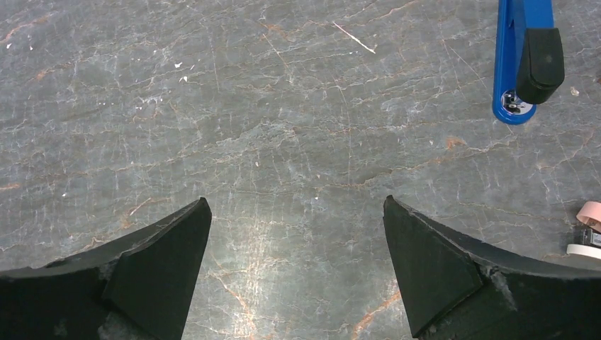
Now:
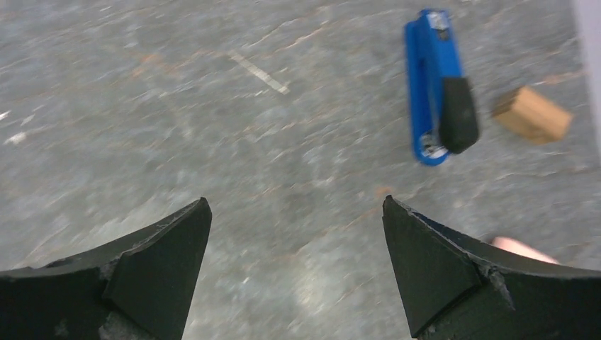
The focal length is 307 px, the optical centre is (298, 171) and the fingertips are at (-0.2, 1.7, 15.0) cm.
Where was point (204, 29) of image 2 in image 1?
[315, 5]
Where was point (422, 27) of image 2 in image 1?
out of view
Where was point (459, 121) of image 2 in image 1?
[537, 65]
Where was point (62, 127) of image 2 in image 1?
[211, 72]
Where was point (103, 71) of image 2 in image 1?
[241, 36]
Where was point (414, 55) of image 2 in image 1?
[504, 19]
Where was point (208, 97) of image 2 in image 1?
[310, 55]
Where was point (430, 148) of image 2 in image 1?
[512, 105]
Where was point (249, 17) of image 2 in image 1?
out of view
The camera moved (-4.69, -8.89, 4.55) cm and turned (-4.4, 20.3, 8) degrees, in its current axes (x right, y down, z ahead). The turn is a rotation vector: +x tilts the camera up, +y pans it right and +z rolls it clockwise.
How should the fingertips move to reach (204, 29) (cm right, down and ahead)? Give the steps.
Same point in image 1: (315, 5)
Lens distortion: small
With the camera's turn undone = (315, 5) rotated by (4.4, -20.3, -8) degrees = (173, -31)
Shift in y = -31 - 29 = -60 px
Pixels from centre = -31 - 171 = -202 px
Depth = (focal length * move down - pixels from centre * move ahead) / shift = (307 * (-8.89) - (-202) * 4.55) / (-60) = (-2729.23 - (-919.1)) / (-60) = -1810.13 / (-60) = 30.2 cm
Right of the camera ≈ -9.4 cm
Down from the camera ≈ -14.0 cm
From the fingertips = (right, down, depth) - fingertips = (-9.4, -14.0, 30.2) - (-0.2, 1.7, 15.0) = (-9.2, -15.7, 15.2) cm
Would the fingertips close on that exact spot? no
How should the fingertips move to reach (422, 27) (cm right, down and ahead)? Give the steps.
Same point in image 1: out of view, so can't triangulate
Estimated depth ≈ 29.7 cm
Right of the camera = (x - centre x) * depth / focal length = (422 - 298) * 29.7 / 307 = 12.0 cm
Down from the camera = (y - centre y) * depth / focal length = (27 - 171) * 29.7 / 307 = -13.9 cm
From the fingertips = (right, down, depth) - fingertips = (12.0, -13.9, 29.7) - (-0.2, 1.7, 15.0) = (12.2, -15.6, 14.7) cm
Would the fingertips close on that exact spot? no
